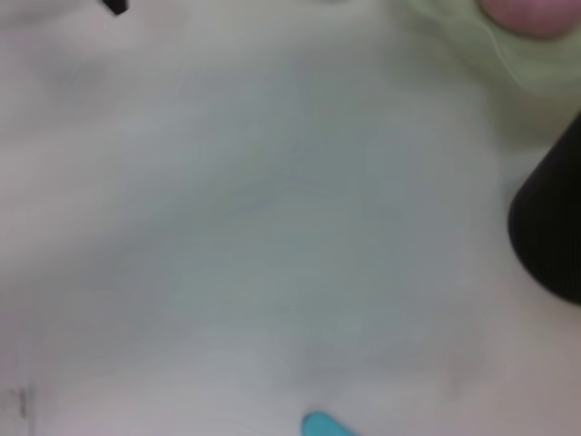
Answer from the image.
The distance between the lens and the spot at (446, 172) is 0.300 metres.
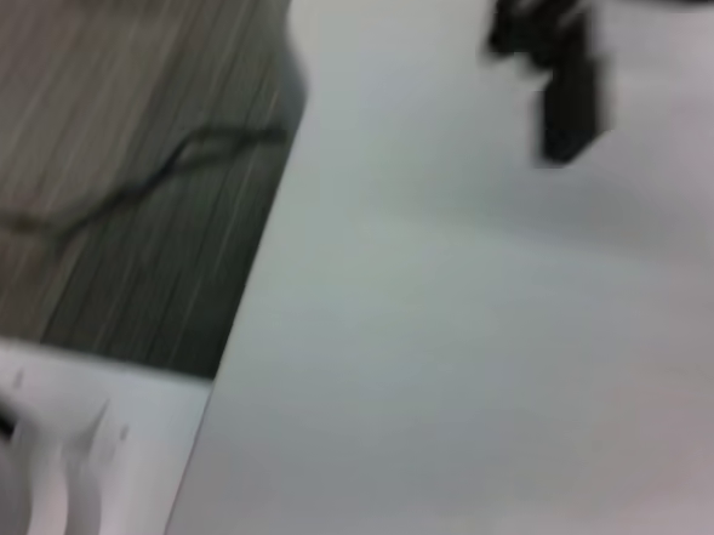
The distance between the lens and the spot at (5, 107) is 1.336 metres.
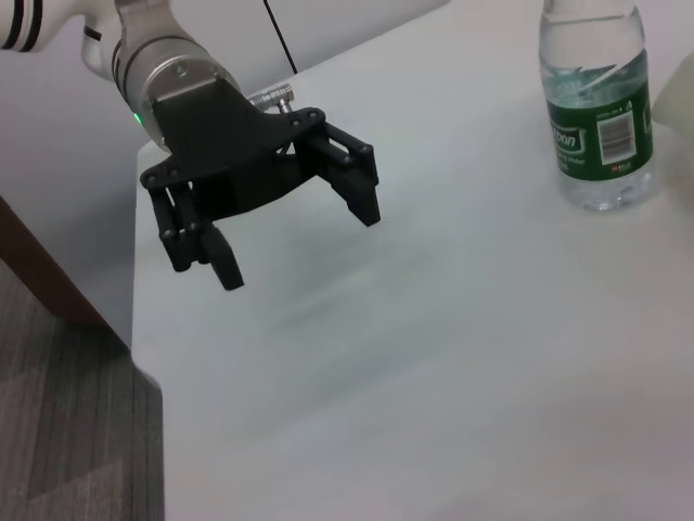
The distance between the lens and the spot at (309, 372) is 0.413 metres.
